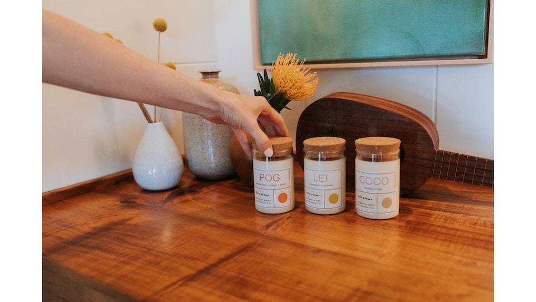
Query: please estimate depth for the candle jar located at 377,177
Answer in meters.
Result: Measured from the camera, the candle jar located at 377,177 is 1.058 meters away.
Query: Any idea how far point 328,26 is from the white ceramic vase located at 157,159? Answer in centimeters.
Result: As the crow flies, point 328,26 to the white ceramic vase located at 157,159 is 38.8 centimeters.
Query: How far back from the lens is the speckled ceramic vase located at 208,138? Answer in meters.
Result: The speckled ceramic vase located at 208,138 sits 1.312 meters from the camera.
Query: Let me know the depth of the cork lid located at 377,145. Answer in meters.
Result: Measured from the camera, the cork lid located at 377,145 is 1.053 meters away.
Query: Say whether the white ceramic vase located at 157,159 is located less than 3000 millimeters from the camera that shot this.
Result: yes
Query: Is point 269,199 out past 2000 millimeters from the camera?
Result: no
